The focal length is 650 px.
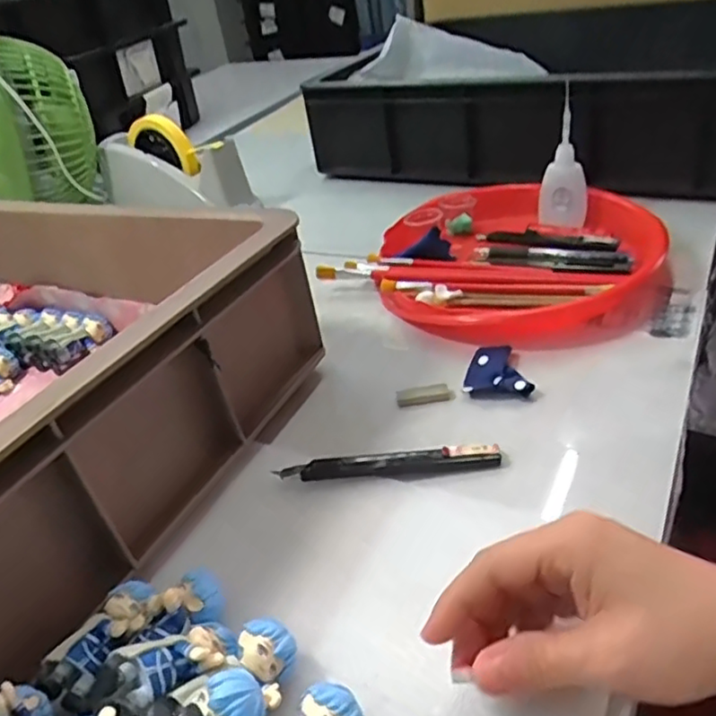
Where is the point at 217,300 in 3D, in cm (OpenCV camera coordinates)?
(-8.2, -3.4, 38.1)

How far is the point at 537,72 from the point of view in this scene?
0.960 m

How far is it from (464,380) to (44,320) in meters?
0.383

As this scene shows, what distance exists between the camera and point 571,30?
2.925ft

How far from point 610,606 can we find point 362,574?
13.7 centimetres

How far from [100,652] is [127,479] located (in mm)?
83

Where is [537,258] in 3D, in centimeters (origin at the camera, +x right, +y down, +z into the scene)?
(15.8, -8.7, 57.0)

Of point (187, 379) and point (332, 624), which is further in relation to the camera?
point (187, 379)

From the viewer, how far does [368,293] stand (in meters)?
0.595

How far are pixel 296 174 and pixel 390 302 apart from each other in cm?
40.8

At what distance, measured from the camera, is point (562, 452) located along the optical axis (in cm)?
39.5

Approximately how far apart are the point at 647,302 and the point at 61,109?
67.9 centimetres

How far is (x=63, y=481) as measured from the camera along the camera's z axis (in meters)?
0.310

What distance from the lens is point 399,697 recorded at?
0.285m

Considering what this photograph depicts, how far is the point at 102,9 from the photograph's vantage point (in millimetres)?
997

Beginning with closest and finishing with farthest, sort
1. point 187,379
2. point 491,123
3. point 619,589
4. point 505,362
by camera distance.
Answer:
point 619,589 < point 187,379 < point 505,362 < point 491,123

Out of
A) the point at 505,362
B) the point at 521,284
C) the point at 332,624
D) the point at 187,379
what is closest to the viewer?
the point at 332,624

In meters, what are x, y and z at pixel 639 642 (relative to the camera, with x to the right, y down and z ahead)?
(0.100, 0.101, 0.230)

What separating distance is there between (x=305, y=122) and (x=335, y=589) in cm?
66.3

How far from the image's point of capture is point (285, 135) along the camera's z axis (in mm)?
868

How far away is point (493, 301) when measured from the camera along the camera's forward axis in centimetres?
53.3

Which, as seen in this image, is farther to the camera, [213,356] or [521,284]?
[521,284]

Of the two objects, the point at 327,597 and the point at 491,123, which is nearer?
the point at 327,597
